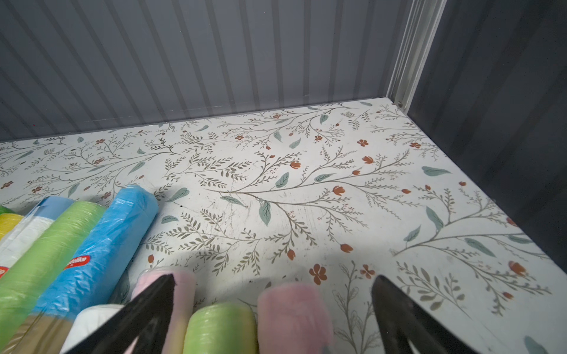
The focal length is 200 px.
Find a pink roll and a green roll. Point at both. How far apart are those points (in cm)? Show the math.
Pink roll: at (294, 316), depth: about 13.0 cm
Green roll: at (221, 327), depth: about 13.3 cm
Gap across the image: about 5.0 cm
Depth gap = 13.3 - 13.0 = 0.3 cm
Distance = sqrt(gap across the image^2 + depth gap^2) = sqrt(5.0^2 + 0.3^2) = 5.0 cm
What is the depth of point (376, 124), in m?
0.359
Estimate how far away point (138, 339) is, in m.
0.079
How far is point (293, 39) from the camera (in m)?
0.371
